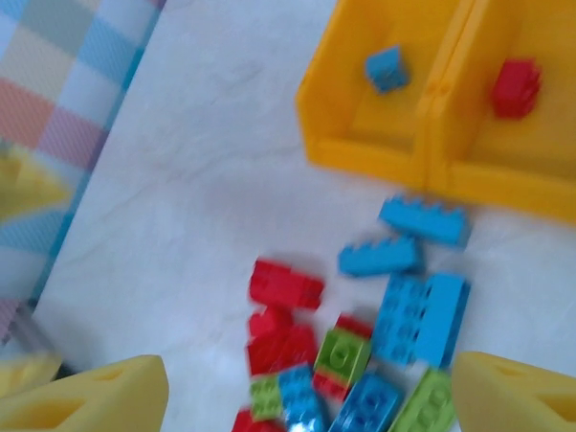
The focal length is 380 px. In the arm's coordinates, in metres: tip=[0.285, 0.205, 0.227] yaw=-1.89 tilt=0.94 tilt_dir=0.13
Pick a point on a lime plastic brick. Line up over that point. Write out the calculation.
Lime plastic brick: pixel (422, 423)
Where the gripper would land: (461, 369)
Offset right in the image ≈ -0.029 m
Offset up in the image ≈ -0.036 m
Image right, in the arm's axes = (cos(yaw), sin(yaw)) = (cos(-1.89), sin(-1.89)) = (-0.314, -0.949)
Image up, in the arm's axes = (-sin(yaw), cos(yaw)) = (0.949, -0.314)
Move = offset right × image right + offset up × image up = -0.029 × (-0.314, -0.949) + (-0.036) × (0.949, -0.314) = (-0.025, 0.039) m
New position = tip + move = (0.285, 0.205) + (-0.025, 0.039) = (0.260, 0.244) m
Length of the move = √((-0.025)² + 0.039²) = 0.046 m
Already lined up (within 0.02 m)? 0.046 ≥ 0.02, so no
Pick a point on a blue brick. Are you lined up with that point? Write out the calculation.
Blue brick: pixel (409, 216)
Where the gripper would land: (461, 369)
Offset right in the image ≈ -0.016 m
Offset up in the image ≈ 0.110 m
Image right, in the arm's axes = (cos(yaw), sin(yaw)) = (cos(-1.89), sin(-1.89)) = (-0.314, -0.949)
Image up, in the arm's axes = (-sin(yaw), cos(yaw)) = (0.949, -0.314)
Move = offset right × image right + offset up × image up = -0.016 × (-0.314, -0.949) + 0.110 × (0.949, -0.314) = (0.109, -0.019) m
New position = tip + move = (0.285, 0.205) + (0.109, -0.019) = (0.394, 0.186) m
Length of the move = √(0.109² + (-0.019)²) = 0.111 m
Lined up (within 0.02 m)? 0.111 ≥ 0.02, so no
